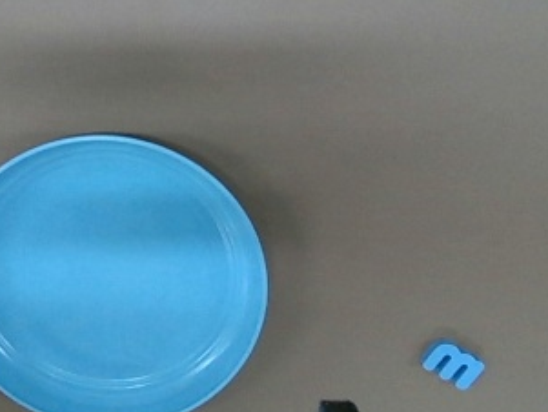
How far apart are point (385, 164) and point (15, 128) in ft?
0.743

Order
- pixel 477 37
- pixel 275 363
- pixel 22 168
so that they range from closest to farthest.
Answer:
pixel 22 168 → pixel 477 37 → pixel 275 363

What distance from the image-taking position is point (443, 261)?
1.556ft

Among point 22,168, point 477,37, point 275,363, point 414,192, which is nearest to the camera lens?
point 22,168

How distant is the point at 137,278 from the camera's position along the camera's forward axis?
0.445 meters

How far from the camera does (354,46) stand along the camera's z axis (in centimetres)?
41.9

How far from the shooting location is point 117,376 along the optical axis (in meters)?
0.465

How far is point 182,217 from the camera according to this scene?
1.422 ft

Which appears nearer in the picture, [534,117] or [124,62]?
[124,62]

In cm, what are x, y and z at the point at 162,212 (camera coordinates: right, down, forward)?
(-6.8, 0.4, 43.1)

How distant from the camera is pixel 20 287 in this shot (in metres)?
0.436

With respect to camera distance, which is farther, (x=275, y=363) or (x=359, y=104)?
(x=275, y=363)

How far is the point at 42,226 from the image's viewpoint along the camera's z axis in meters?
0.424

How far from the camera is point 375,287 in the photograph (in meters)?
0.475

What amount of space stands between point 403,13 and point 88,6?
18.2cm

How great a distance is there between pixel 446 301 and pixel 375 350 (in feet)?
0.184

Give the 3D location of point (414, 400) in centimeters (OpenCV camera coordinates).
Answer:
(9.2, 13.0, 50.8)

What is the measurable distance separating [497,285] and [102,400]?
26.6 centimetres

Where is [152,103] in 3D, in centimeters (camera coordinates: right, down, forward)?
(-7.3, -6.1, 41.4)

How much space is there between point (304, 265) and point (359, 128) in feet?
0.308

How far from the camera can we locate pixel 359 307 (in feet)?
1.569

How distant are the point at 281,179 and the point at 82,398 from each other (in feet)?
0.635

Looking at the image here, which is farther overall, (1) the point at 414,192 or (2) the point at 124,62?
(1) the point at 414,192
